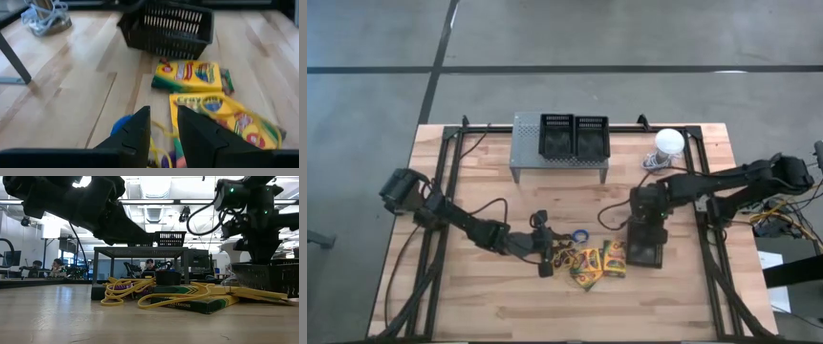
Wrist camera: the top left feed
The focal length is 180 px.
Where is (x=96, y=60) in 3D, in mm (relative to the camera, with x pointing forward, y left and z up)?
(328, 100, 44)

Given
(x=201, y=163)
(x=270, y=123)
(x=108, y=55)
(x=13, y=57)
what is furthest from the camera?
(x=108, y=55)

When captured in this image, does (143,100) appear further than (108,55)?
No

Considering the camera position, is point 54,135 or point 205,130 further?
point 54,135

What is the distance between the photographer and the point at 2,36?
0.779 feet

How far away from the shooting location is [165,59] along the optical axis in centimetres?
30.1

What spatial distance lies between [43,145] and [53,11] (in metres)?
0.342

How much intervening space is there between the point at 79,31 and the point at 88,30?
0.068ft

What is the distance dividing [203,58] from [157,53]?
8.5 cm

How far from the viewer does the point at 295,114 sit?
0.719ft

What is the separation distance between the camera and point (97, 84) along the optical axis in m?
0.278

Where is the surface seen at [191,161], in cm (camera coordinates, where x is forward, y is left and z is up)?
(8.3, -2.0, -3.7)

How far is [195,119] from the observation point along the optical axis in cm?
8.5

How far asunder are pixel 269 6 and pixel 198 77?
0.376 metres

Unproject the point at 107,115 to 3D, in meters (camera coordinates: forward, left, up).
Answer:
(0.232, 0.056, -0.042)

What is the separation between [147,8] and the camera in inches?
14.51

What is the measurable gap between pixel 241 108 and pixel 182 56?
0.445 feet

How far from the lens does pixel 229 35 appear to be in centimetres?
37.0

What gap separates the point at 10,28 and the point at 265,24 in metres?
0.643

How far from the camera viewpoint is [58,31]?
0.423 metres

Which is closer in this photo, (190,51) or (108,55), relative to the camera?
(190,51)

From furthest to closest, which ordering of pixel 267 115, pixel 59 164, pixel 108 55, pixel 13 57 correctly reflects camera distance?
1. pixel 108 55
2. pixel 13 57
3. pixel 267 115
4. pixel 59 164

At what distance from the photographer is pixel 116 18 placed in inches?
18.40
